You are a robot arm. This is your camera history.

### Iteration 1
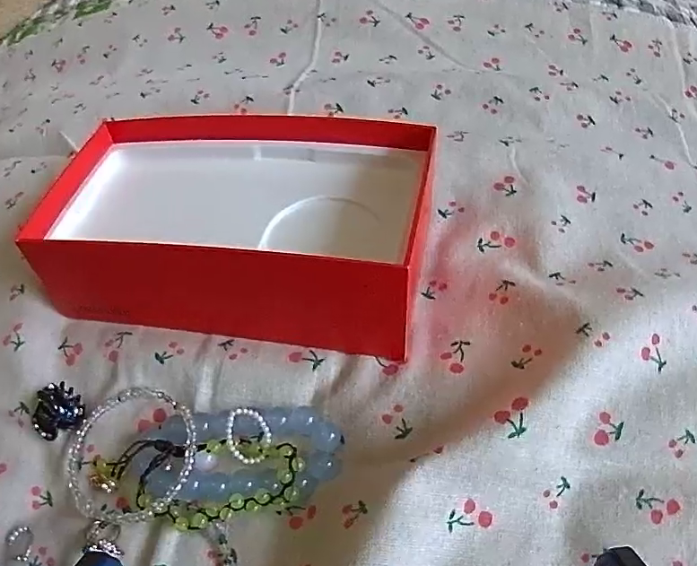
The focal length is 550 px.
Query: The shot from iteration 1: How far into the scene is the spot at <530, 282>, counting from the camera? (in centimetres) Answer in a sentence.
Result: The depth is 24.8 centimetres.

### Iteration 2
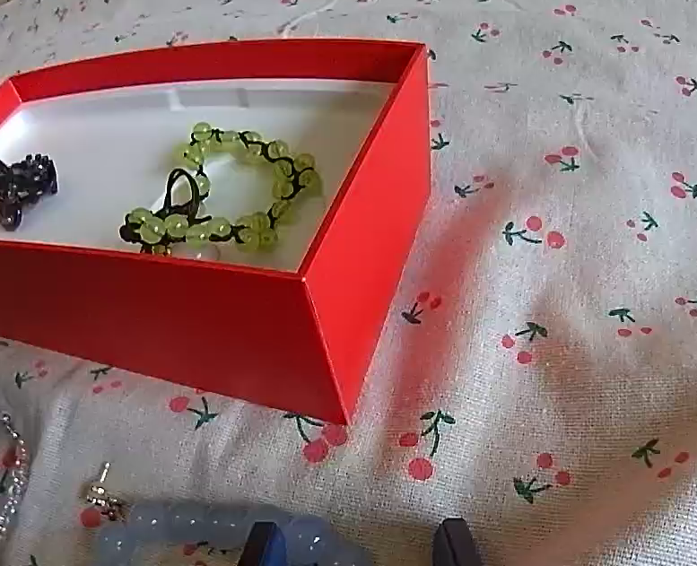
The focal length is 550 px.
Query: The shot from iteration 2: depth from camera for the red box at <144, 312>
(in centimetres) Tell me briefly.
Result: Looks like 12.1 centimetres.

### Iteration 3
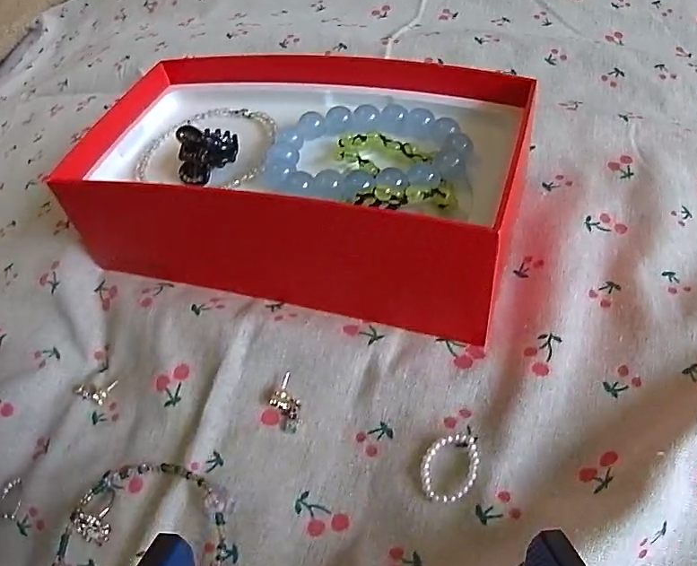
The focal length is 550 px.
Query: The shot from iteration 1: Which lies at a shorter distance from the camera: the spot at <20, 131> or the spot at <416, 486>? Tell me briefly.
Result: the spot at <416, 486>
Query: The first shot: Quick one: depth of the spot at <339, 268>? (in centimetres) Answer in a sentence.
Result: Its depth is about 19.4 centimetres.
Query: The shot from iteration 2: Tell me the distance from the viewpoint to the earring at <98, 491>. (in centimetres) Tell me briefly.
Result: 13.3 centimetres, roughly.
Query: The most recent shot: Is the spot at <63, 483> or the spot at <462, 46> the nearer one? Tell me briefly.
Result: The spot at <63, 483>, I think.
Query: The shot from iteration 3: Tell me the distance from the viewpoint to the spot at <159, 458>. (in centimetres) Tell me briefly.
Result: Approximately 17.9 centimetres.
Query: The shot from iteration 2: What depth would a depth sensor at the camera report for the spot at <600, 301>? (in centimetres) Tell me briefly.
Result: Estimated at 14.5 centimetres.
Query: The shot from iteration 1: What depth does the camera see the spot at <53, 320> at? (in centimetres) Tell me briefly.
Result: 25.6 centimetres, roughly.
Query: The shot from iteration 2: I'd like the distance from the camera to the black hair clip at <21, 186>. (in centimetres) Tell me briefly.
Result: Estimated at 15.3 centimetres.
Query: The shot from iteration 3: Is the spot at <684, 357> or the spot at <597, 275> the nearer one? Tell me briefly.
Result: the spot at <684, 357>
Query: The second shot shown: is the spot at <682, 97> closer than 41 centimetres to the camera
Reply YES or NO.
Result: YES
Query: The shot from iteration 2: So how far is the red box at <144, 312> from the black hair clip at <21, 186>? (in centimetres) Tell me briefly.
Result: Just about 7.6 centimetres.
